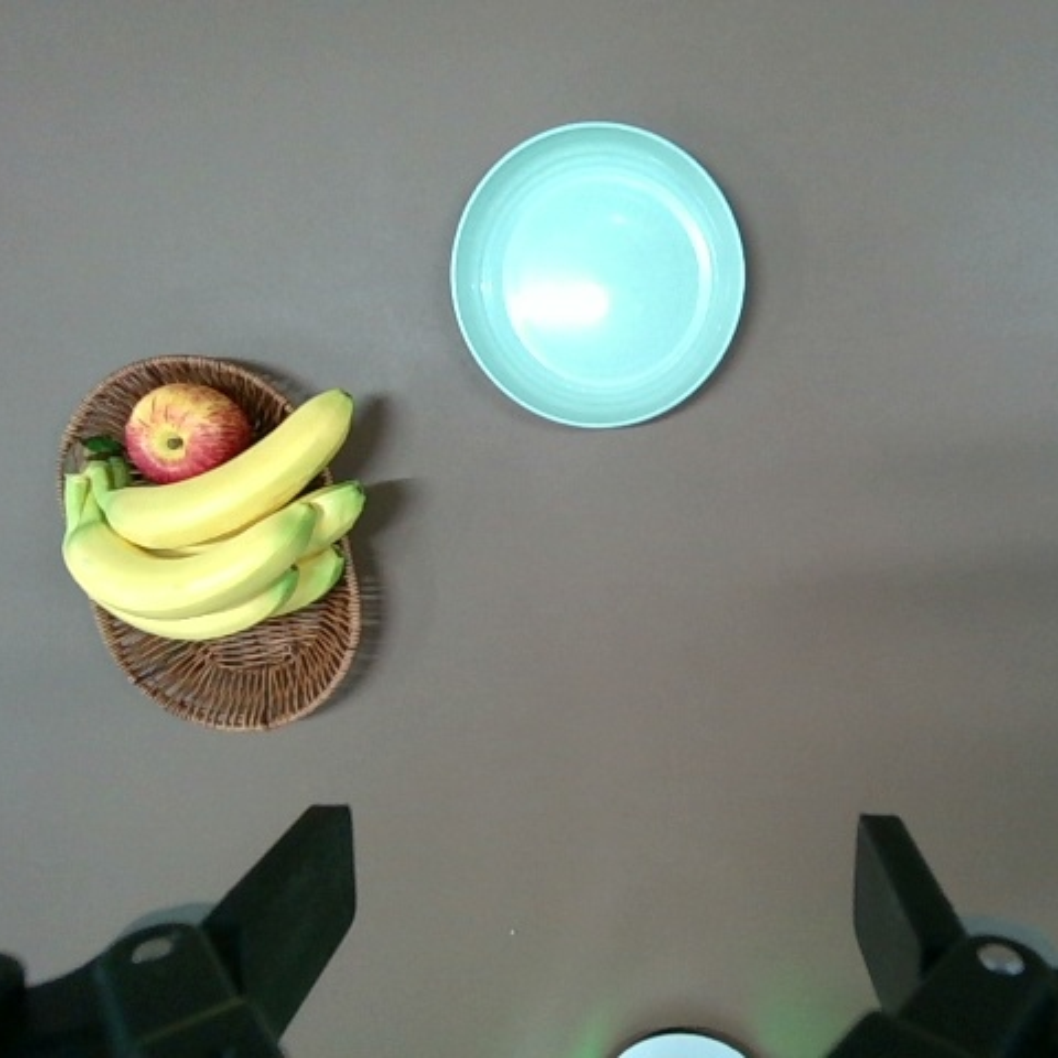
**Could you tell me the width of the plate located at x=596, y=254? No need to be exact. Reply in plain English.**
It's about 20cm across.

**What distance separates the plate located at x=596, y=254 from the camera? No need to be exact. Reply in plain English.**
Roughly 59cm from the viewpoint.

